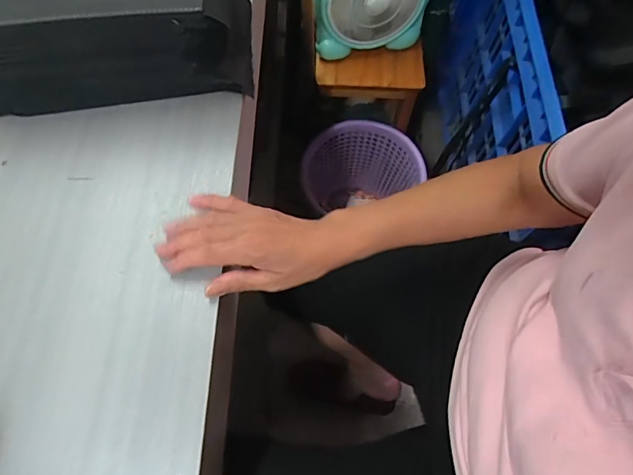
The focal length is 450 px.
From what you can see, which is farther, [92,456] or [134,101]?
[134,101]

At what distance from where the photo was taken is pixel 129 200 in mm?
457

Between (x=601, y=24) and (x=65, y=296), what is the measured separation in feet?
2.787

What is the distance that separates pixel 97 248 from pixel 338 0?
65.9 centimetres

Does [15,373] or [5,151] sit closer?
[15,373]

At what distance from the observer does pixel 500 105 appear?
2.846 feet

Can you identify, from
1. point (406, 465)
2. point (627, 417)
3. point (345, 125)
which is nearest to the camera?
point (627, 417)

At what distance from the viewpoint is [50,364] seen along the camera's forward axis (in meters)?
0.399

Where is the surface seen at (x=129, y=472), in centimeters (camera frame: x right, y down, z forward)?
(-15.0, 18.6, 36.7)

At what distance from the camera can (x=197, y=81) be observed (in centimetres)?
47.5

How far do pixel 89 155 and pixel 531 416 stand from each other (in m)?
0.466

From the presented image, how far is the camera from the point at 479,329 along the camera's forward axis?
45.9 cm

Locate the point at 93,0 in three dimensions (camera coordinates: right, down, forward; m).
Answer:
(-0.214, -0.227, 0.404)

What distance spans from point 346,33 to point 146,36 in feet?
1.826

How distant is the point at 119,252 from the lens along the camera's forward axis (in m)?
0.437

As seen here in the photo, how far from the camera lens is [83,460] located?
0.369 m

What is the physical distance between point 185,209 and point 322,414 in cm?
74.9

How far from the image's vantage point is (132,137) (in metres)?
0.476

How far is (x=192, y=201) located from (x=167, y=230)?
0.036 meters

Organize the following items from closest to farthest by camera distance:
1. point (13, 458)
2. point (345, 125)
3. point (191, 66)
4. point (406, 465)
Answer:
1. point (13, 458)
2. point (191, 66)
3. point (406, 465)
4. point (345, 125)

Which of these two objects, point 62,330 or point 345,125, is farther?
point 345,125

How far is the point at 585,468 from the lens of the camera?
28.1 centimetres

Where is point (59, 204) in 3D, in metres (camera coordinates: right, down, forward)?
(-0.270, -0.036, 0.455)
